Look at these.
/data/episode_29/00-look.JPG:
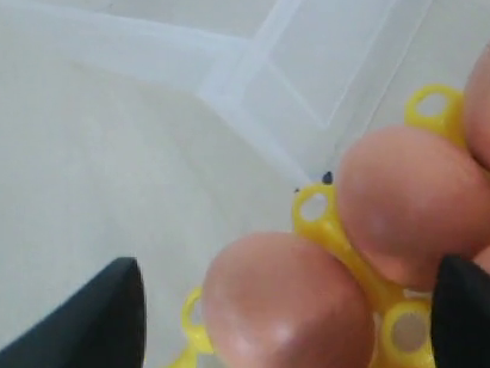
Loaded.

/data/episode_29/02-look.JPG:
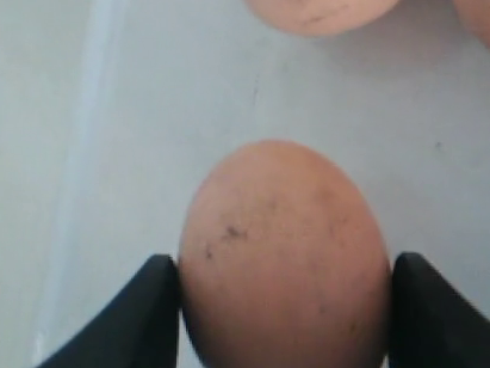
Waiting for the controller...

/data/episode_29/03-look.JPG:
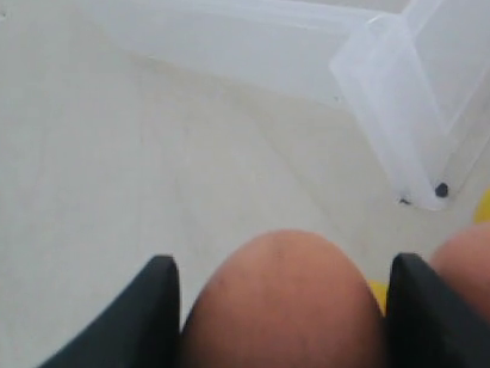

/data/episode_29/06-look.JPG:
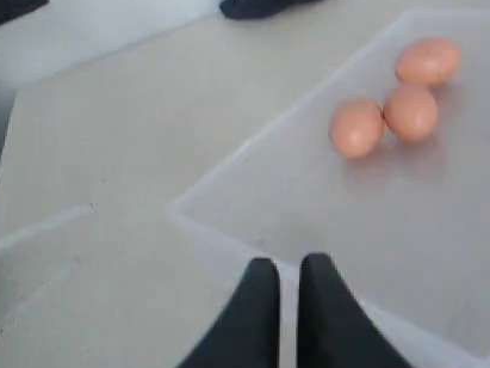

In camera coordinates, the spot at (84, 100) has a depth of 79 centimetres.
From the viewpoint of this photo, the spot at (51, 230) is 56 centimetres away.
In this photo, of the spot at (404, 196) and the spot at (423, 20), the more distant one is the spot at (423, 20).
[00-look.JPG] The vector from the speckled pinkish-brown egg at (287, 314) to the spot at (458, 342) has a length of 6 centimetres.
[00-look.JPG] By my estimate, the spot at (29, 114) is 38 centimetres from the camera.
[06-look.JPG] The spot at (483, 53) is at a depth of 57 centimetres.
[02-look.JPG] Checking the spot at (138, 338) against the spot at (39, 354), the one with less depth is the spot at (138, 338).
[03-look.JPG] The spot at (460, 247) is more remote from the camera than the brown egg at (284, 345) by 2 centimetres.
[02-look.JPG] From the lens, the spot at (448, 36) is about 15 centimetres away.
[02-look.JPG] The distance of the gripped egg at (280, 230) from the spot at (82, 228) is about 13 centimetres.
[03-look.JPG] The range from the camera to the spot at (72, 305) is 27 centimetres.
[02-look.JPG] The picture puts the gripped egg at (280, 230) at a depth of 10 centimetres.
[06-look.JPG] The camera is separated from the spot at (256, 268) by 11 centimetres.
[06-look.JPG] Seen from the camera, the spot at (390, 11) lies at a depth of 73 centimetres.
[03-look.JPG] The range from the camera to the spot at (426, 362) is 9 centimetres.
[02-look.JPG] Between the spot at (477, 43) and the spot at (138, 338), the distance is 11 centimetres.
